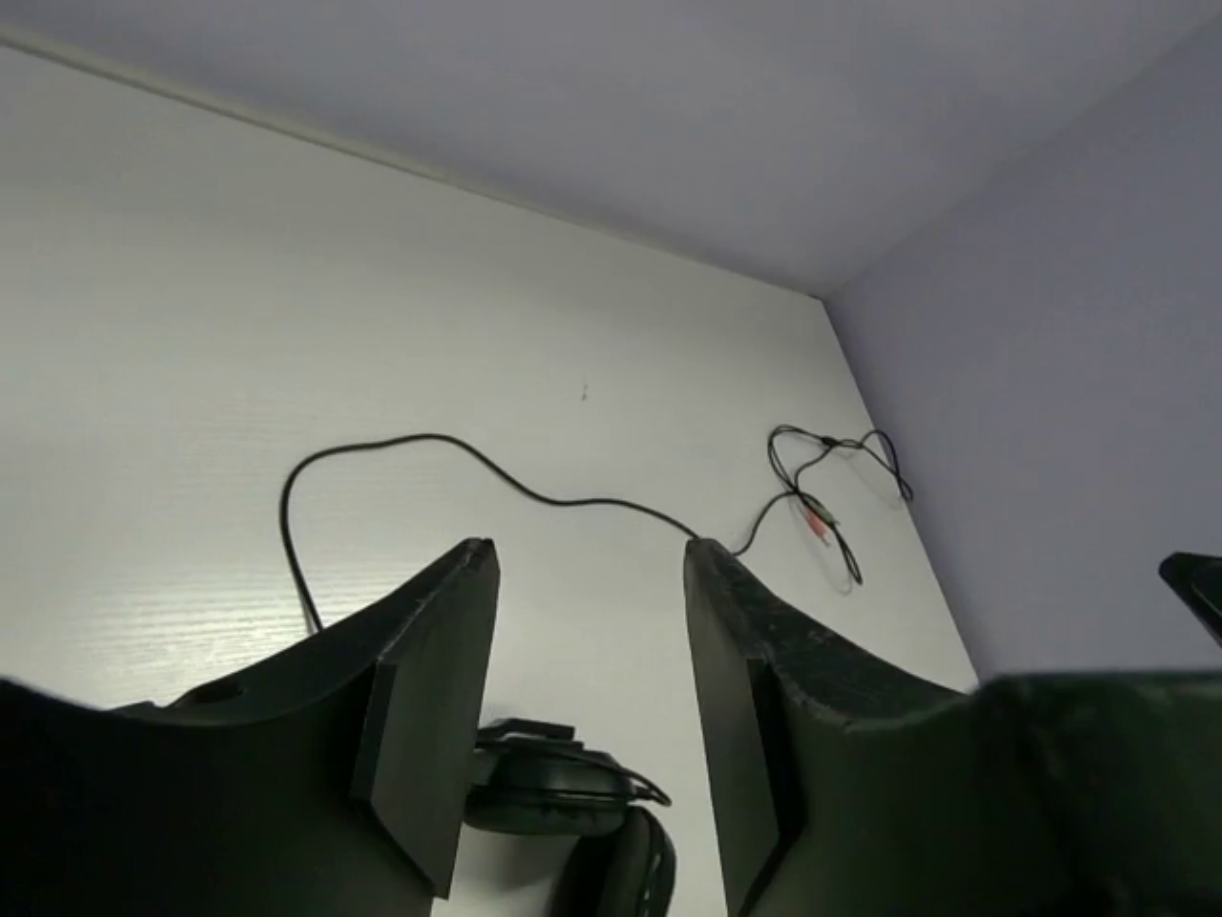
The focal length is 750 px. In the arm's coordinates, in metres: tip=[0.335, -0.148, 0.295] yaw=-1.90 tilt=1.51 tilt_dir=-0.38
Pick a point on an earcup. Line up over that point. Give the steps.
Earcup: at (617, 874)
Going straight down, the gripper lands at: (229, 791)
Error right in the image ~ 0.180 m
Error up in the image ~ -0.027 m
Image right, in the arm's axes = (cos(yaw), sin(yaw)) = (cos(-1.90), sin(-1.90)) = (-0.323, -0.946)
Image up, in the arm's axes = (-sin(yaw), cos(yaw)) = (0.946, -0.323)
Move = error right * image right + error up * image up = 0.180 * (-0.323, -0.946) + (-0.027) * (0.946, -0.323) = (-0.084, -0.162) m
New position = tip + move = (0.335, -0.148) + (-0.084, -0.162) = (0.251, -0.310) m
Length of the move = sqrt((-0.084)**2 + (-0.162)**2) = 0.182 m
Already lined up (within 0.02 m)? 0.182 >= 0.02, so no
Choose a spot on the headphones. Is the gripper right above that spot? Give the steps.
Headphones: at (537, 782)
Going straight down, the gripper lands at: (229, 791)
Error right in the image ~ 0.128 m
Error up in the image ~ 0.010 m
Image right, in the arm's axes = (cos(yaw), sin(yaw)) = (cos(-1.90), sin(-1.90)) = (-0.323, -0.946)
Image up, in the arm's axes = (-sin(yaw), cos(yaw)) = (0.946, -0.323)
Move = error right * image right + error up * image up = 0.128 * (-0.323, -0.946) + 0.010 * (0.946, -0.323) = (-0.032, -0.124) m
New position = tip + move = (0.335, -0.148) + (-0.032, -0.124) = (0.303, -0.272) m
Length of the move = sqrt((-0.032)**2 + (-0.124)**2) = 0.128 m
Lined up (within 0.02 m)? 0.128 >= 0.02, so no
